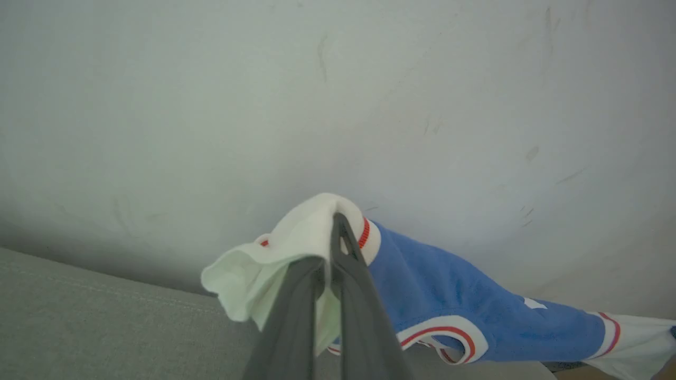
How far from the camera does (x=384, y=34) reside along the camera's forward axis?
15.9cm

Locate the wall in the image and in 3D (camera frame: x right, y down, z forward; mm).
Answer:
(317, 105), at (-14, -58, 192)

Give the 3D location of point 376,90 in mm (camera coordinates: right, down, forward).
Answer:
(29, -65, 182)

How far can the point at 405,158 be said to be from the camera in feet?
0.722

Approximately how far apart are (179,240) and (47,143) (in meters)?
0.154

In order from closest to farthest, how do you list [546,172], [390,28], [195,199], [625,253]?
[390,28] → [546,172] → [195,199] → [625,253]

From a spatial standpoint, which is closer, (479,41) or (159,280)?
(479,41)

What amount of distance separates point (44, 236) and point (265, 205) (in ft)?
0.989

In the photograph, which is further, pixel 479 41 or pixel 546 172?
pixel 546 172

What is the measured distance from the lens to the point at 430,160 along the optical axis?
220 millimetres

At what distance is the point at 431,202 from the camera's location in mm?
254

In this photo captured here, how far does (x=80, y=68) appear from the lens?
0.176 m

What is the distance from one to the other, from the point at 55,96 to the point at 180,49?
0.388 feet

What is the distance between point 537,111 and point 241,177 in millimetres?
245

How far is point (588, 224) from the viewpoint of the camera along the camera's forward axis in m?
0.268

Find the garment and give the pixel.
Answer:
(449, 295)

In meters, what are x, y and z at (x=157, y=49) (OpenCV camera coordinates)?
(-0.117, -0.089, 0.169)

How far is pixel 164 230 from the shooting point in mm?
297

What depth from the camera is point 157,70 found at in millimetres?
178
